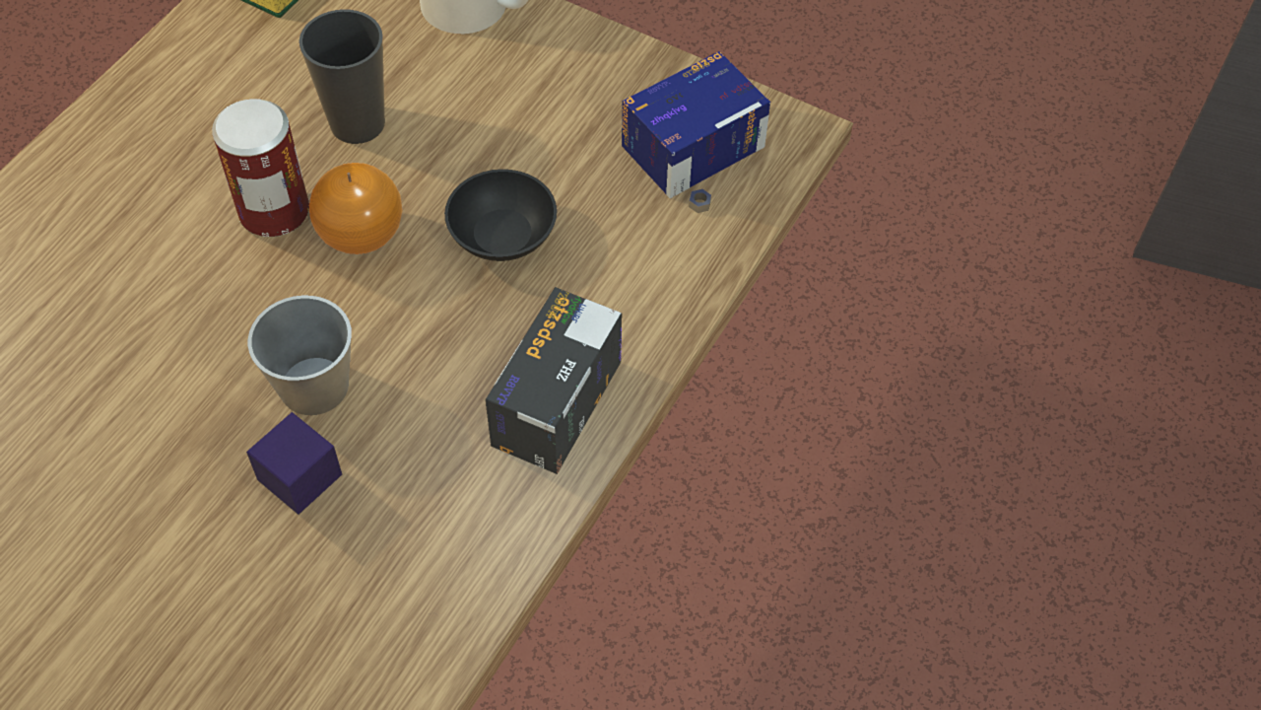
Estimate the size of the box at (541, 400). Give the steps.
Physical size ≈ 14.4 cm
Edges: (511, 454), (596, 304)
Size in pixels = √((596 - 511)² + (454 - 304)²) = 172 px
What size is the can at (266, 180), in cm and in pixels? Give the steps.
Physical size ≈ 13.0 cm
Edges: (241, 100), (283, 234)
Size in pixels = √((283 - 241)² + (234 - 100)²) = 140 px
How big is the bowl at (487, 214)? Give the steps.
Physical size ≈ 10.2 cm
Edges: (444, 214), (556, 214)
Size in pixels = 556 - 444 = 112 px
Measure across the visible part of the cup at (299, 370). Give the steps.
Physical size ≈ 9.9 cm
Edges: (299, 296), (299, 413)
Size in pixels = 413 - 296 = 117 px
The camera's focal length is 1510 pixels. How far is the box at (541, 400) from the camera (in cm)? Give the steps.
Distance = focal length · physical size / size in pixels = 1510 · 14.4 / 172 = 126.4 cm
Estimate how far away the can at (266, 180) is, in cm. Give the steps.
Distance = focal length · physical size / size in pixels = 1510 · 13.0 / 140 = 140.2 cm
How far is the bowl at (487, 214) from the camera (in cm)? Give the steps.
Distance = focal length · physical size / size in pixels = 1510 · 10.2 / 112 = 137.5 cm
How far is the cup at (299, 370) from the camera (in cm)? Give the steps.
Distance = focal length · physical size / size in pixels = 1510 · 9.9 / 117 = 127.8 cm
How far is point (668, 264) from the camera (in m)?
1.391
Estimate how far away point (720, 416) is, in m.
2.386
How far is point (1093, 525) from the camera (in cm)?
229.0
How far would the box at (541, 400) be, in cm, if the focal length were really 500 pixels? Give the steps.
Distance = focal length · physical size / size in pixels = 500 · 14.4 / 172 = 41.9 cm
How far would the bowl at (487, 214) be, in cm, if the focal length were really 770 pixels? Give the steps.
Distance = focal length · physical size / size in pixels = 770 · 10.2 / 112 = 70.1 cm
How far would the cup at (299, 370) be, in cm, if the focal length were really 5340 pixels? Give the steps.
Distance = focal length · physical size / size in pixels = 5340 · 9.9 / 117 = 451.8 cm
